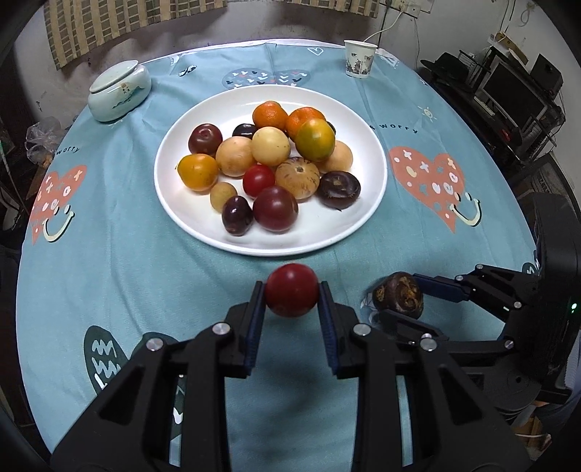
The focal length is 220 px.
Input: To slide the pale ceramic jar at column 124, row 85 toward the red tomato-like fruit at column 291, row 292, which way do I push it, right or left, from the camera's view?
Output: Right.
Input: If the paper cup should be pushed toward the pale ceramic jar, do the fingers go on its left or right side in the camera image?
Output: Right.
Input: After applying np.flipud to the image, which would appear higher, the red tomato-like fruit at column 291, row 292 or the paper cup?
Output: The red tomato-like fruit.
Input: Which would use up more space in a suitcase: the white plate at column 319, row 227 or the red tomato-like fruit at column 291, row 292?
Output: The white plate.
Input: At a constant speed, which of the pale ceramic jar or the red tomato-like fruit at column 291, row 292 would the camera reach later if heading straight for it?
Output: The pale ceramic jar.
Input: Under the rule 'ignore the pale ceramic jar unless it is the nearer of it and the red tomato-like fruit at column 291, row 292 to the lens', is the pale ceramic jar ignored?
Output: Yes.
